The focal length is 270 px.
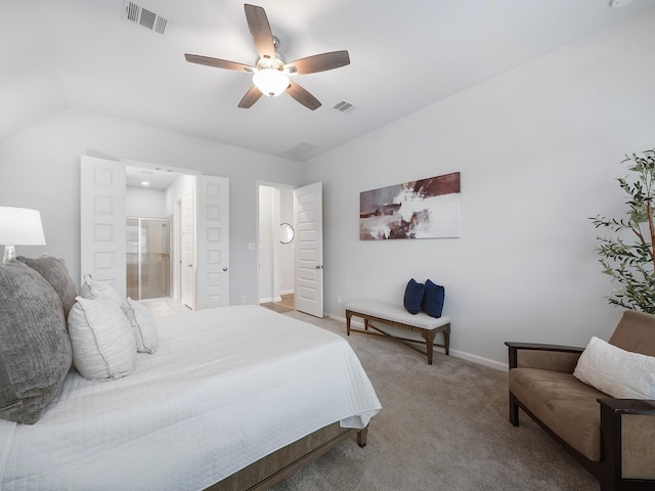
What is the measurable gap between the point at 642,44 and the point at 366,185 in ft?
8.99

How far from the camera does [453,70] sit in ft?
8.47

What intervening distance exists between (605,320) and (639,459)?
137 centimetres

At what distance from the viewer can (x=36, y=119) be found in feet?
9.78

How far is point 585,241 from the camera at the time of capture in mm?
2217

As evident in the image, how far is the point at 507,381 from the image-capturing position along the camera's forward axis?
2.47 metres

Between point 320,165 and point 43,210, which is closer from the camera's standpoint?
point 43,210

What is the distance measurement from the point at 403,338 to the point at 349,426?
84.4 inches

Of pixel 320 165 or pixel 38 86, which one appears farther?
pixel 320 165

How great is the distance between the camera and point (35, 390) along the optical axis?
0.89 metres

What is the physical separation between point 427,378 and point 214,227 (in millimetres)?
3495

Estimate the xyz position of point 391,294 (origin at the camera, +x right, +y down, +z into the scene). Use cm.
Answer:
(87, 66, 371)

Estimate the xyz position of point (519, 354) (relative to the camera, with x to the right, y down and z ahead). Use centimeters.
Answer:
(131, 74, 185)

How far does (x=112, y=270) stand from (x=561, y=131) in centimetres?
496

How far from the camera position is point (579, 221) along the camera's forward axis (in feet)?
7.37

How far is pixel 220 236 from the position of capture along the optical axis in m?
4.25

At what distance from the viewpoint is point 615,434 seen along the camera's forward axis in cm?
115

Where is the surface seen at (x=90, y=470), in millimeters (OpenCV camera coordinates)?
(-773, 733, 886)

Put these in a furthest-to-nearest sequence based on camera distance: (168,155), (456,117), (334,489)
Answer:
(168,155) > (456,117) > (334,489)

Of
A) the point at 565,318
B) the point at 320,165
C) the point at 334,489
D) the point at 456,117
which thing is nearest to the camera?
the point at 334,489

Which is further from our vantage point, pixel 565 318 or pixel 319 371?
pixel 565 318

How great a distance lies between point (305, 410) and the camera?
139 cm

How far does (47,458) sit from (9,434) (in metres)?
0.13
